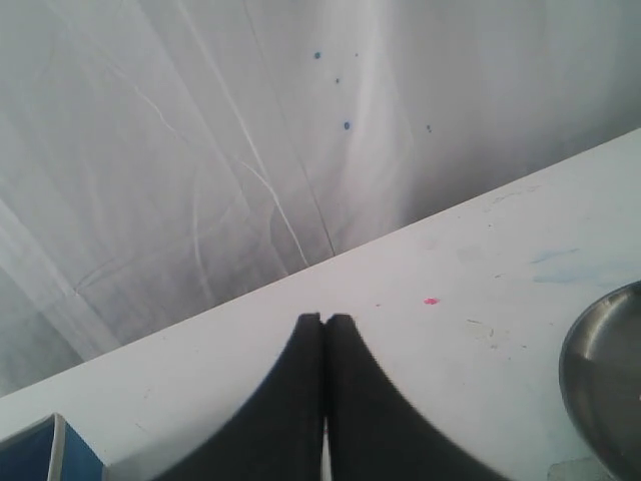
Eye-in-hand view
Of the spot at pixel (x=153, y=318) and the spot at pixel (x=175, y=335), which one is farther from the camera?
The spot at pixel (x=153, y=318), I'd say.
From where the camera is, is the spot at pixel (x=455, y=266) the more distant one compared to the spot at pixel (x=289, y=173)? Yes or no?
no
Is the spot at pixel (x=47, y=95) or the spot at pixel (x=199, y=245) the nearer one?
That's the spot at pixel (x=47, y=95).
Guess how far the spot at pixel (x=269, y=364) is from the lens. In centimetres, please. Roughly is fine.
56 centimeters from the camera.
